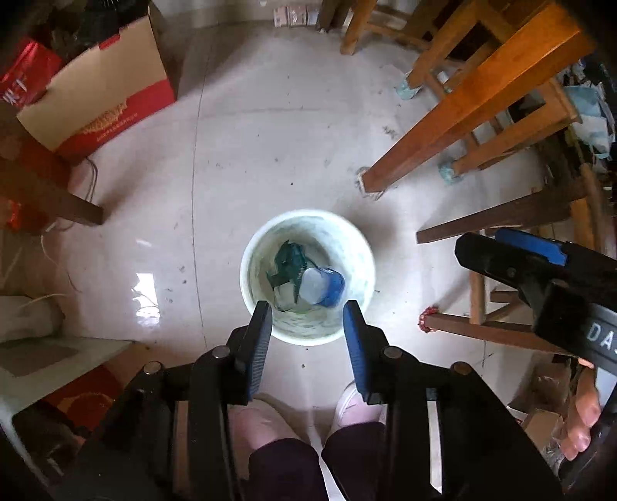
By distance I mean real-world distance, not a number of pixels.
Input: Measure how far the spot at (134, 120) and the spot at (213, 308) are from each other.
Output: about 51.8 cm
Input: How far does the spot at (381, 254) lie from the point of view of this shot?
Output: about 51.0 cm
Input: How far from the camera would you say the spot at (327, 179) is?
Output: about 50.5 cm
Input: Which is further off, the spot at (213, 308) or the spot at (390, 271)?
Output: the spot at (390, 271)
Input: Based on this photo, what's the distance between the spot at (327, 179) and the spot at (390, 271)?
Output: about 24.8 cm
